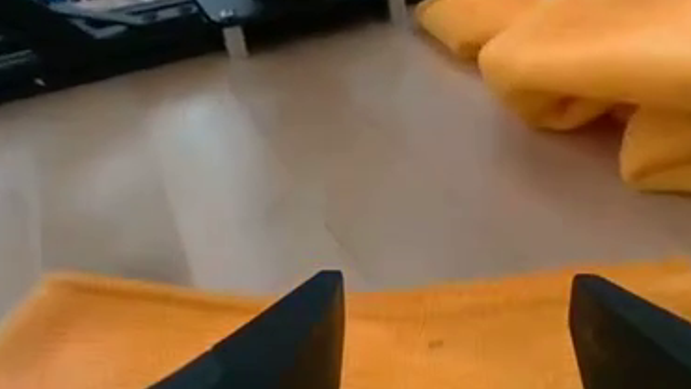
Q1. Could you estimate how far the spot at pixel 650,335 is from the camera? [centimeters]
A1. 7.4 cm.

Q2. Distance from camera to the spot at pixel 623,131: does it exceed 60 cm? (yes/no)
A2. No.

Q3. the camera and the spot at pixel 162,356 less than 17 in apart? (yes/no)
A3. Yes.

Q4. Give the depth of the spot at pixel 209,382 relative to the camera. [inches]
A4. 2.6 in.

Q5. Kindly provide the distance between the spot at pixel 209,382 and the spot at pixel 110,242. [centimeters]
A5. 18.0 cm.

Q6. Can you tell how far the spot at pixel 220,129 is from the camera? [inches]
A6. 11.7 in.

